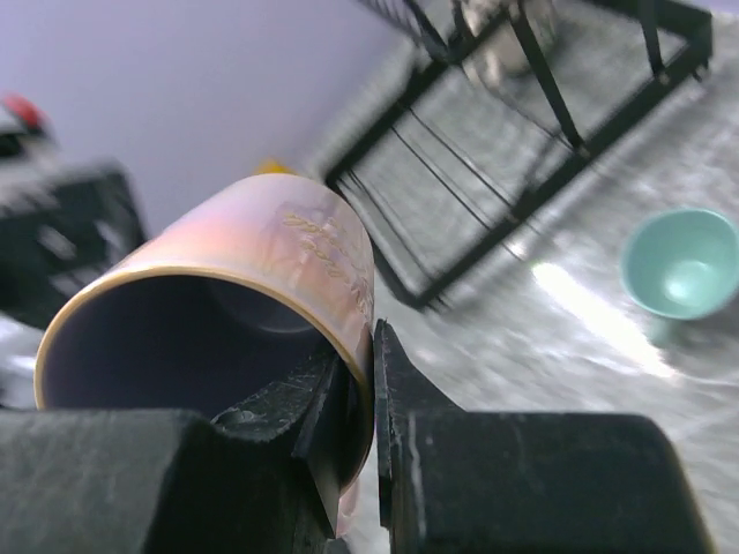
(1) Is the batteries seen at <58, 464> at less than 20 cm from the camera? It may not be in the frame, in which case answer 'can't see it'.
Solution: can't see it
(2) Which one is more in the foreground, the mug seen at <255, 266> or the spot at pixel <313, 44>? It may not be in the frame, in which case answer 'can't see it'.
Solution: mug seen at <255, 266>
